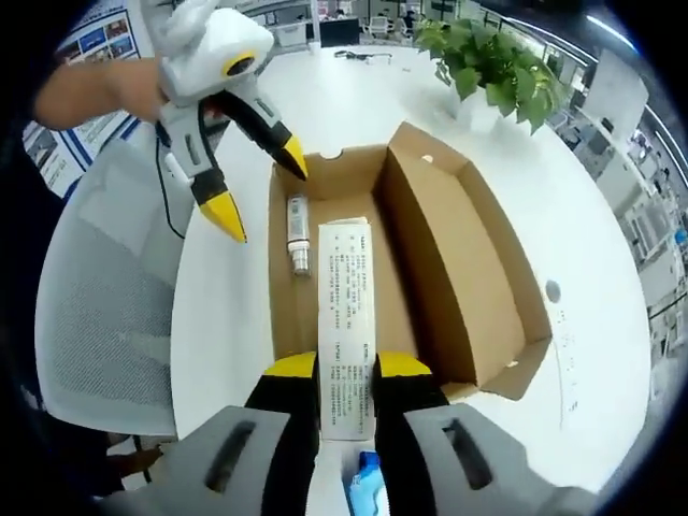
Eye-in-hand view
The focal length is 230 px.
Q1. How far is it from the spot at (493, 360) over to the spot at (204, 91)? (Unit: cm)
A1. 33.1

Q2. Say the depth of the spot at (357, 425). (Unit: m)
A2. 0.088

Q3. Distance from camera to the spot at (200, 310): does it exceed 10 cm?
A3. yes

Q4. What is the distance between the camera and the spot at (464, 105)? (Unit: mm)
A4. 412

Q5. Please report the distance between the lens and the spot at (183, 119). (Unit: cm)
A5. 11.4

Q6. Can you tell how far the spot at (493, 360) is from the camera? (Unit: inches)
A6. 6.3

